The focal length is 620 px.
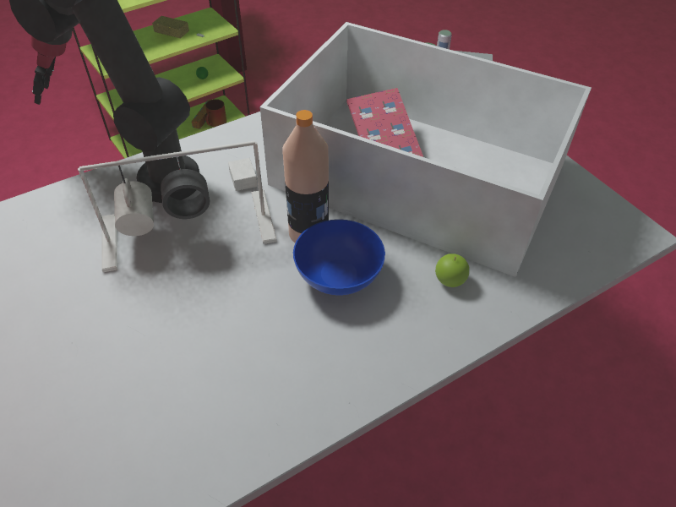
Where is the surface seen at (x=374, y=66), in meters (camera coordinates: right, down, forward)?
(0.093, -0.474, 1.566)

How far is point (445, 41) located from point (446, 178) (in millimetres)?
1507

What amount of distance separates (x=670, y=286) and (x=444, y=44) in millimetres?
1312

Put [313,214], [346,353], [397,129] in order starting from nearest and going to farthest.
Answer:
1. [346,353]
2. [313,214]
3. [397,129]

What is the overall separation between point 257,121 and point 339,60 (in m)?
0.265

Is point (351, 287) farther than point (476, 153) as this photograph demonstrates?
No

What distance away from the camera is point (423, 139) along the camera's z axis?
1.572m

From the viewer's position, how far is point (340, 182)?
4.381 ft

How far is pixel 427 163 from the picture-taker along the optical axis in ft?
3.881

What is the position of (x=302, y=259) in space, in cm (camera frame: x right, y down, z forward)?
(-7.3, 1.3, 126.1)

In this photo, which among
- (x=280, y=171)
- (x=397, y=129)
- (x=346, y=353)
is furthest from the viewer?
(x=397, y=129)

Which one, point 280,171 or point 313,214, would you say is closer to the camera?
point 313,214

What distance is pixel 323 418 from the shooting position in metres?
1.067

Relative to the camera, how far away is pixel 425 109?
1.582 metres

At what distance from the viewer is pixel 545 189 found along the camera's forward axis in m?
1.132

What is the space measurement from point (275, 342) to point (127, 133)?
0.546 meters

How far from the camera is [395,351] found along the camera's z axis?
3.802ft

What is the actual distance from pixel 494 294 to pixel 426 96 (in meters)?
0.575

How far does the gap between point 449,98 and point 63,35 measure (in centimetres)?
88.0

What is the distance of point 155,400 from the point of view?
1087mm

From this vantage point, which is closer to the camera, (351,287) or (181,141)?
(351,287)

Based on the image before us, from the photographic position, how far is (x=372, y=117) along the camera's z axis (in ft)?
4.910

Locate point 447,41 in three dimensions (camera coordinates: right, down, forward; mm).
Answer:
(442, -855, 2497)
